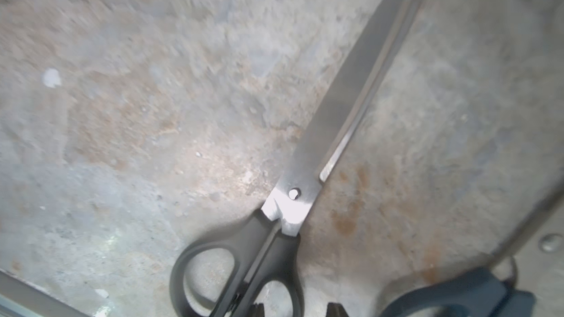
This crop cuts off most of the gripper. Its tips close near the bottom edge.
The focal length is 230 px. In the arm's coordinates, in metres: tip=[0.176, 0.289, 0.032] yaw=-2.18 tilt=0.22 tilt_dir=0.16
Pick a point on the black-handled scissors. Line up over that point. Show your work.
Black-handled scissors: at (263, 251)
Where the gripper would land: (304, 280)
Offset right in the picture ≈ -0.019 m
Offset up in the picture ≈ 0.015 m
Picture right, in the arm's axes = (cos(yaw), sin(yaw)) = (cos(-2.18), sin(-2.18)) = (-0.572, -0.820)
Picture up, in the arm's axes = (-sin(yaw), cos(yaw)) = (0.820, -0.572)
Move = offset right · picture right + offset up · picture up = -0.019 · (-0.572, -0.820) + 0.015 · (0.820, -0.572) = (0.023, 0.007) m
Target = tip + move = (0.176, 0.289) + (0.023, 0.007) = (0.199, 0.296) m
Length of the move = √(0.023² + 0.007²) = 0.024 m
Lined up to begin with (within 0.02 m)? 0.024 ≥ 0.02, so no
